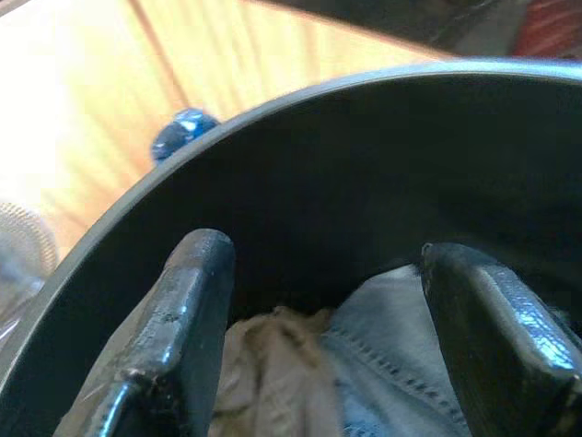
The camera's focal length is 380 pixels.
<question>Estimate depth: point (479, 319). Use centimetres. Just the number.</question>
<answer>7.0</answer>
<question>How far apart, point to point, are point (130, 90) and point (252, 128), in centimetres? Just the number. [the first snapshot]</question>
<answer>83.0</answer>
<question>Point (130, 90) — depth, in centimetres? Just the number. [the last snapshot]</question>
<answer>88.6</answer>
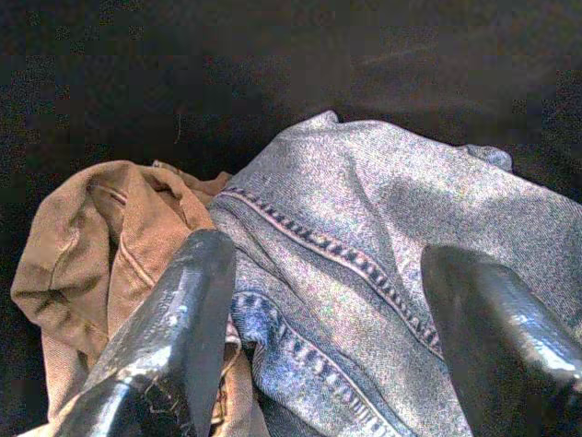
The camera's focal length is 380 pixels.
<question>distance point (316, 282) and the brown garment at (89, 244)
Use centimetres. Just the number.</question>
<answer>10.6</answer>
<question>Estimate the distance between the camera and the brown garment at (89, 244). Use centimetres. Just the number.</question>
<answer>17.2</answer>
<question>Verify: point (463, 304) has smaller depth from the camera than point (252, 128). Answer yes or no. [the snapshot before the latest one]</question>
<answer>Yes.</answer>
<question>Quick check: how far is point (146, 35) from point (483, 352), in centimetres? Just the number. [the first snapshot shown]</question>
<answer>100.0</answer>
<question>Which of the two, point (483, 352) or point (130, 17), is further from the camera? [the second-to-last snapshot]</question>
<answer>point (130, 17)</answer>
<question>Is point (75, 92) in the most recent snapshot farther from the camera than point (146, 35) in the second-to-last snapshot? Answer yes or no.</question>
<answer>No.</answer>
